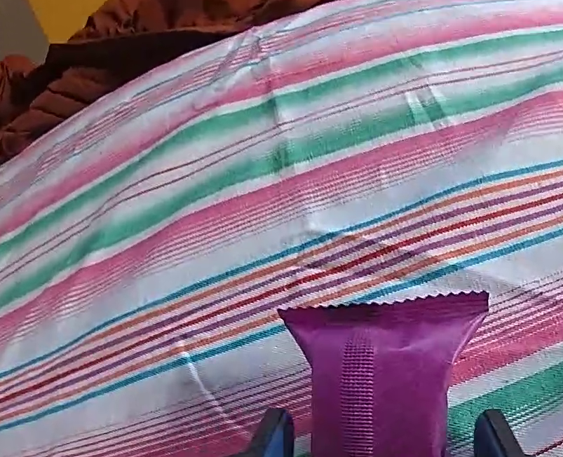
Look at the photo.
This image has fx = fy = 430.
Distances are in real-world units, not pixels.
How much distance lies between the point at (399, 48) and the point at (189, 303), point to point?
About 17.6 cm.

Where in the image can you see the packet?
(381, 399)

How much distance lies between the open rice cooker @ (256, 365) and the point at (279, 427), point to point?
I can't see the open rice cooker here.

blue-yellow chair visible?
No.

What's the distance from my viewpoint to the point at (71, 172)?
About 27.0 cm.

